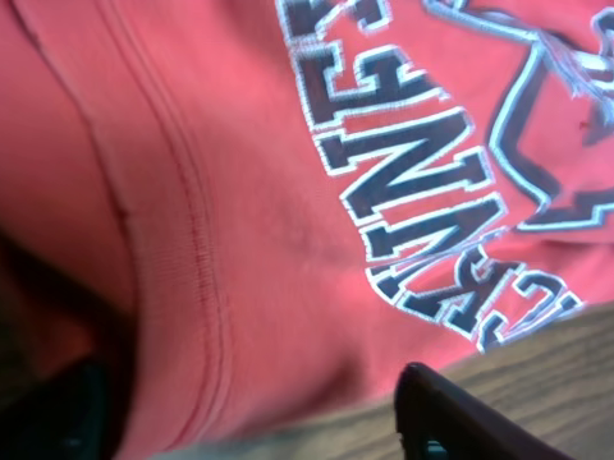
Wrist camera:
What's the end-effector-frame vertical offset between the gripper's line and the red cloth located at (340, 184) (cm)? No need to be exact. Digits only. Use signs: + is up.
Answer: 4
Looking at the gripper, is the red cloth located at (340, 184) off to its left or its right?
Answer: right
remaining fingertip advance to the red cloth located at (340, 184) (cm)? No need to be exact. Digits only.
Answer: 3
